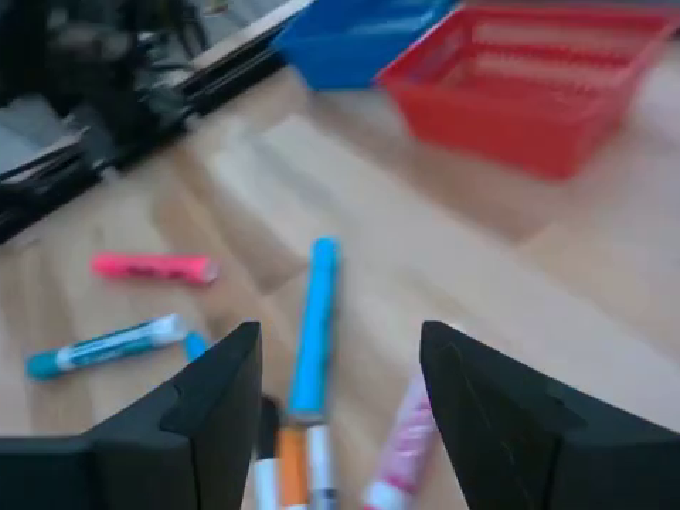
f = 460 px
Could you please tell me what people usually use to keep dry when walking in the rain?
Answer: An umbrella or raincoat
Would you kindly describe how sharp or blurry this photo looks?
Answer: The photo looks rather blurry overall.
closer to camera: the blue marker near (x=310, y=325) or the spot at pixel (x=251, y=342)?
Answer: the spot at pixel (x=251, y=342)
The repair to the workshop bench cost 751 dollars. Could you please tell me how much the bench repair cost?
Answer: 751 dollars
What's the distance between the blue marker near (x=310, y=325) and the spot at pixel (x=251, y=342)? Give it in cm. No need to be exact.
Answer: 17 cm
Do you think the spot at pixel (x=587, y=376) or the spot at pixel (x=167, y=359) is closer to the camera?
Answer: the spot at pixel (x=587, y=376)
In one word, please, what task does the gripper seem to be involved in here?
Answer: Sorting
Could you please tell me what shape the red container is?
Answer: The red container is roughly rectangular, with an open top.
